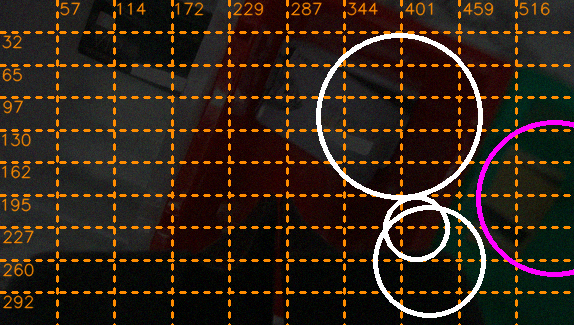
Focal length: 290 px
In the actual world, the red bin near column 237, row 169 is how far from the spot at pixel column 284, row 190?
36 millimetres.
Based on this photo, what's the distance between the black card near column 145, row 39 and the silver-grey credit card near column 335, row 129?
138 millimetres.
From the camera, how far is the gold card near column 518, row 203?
200 millimetres.
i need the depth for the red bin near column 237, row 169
203 millimetres.
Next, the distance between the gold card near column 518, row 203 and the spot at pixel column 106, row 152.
288 millimetres.
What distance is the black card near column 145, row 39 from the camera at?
192 millimetres.
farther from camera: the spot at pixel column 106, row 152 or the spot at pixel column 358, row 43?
The spot at pixel column 106, row 152.
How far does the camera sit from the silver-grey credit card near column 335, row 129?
190 millimetres.
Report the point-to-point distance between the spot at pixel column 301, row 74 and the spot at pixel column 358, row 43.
43 millimetres.
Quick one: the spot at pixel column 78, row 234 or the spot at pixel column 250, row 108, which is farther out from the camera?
The spot at pixel column 78, row 234.
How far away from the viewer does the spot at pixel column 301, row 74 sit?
185 millimetres.
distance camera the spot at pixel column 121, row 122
203 millimetres.
